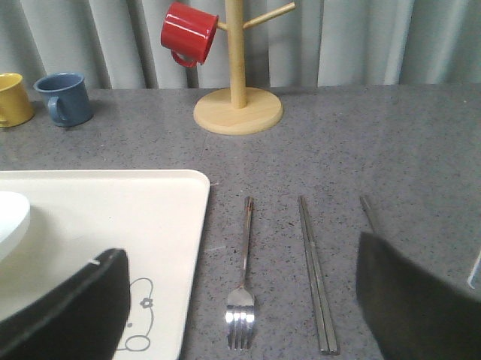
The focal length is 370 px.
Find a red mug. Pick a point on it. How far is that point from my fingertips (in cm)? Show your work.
Where the fingertips would meet: pixel (247, 272), depth ≈ 11.7 cm
Red mug: pixel (188, 33), depth ≈ 51.5 cm
Ahead = object depth - fingertip depth = 51.5 - 11.7 = 39.8 cm
Right of the fingertips ≈ -7.2 cm
Down from the fingertips ≈ -22.3 cm
Total distance = √(ahead² + right² + down²) = √(39.8² + (-7.2)² + (-22.3)²) = 46.2 cm
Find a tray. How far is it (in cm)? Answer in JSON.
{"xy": [147, 213], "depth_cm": 43.2}
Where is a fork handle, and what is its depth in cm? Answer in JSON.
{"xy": [249, 202], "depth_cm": 44.0}
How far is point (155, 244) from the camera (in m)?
0.394
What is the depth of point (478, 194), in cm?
43.4
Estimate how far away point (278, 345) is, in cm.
30.4
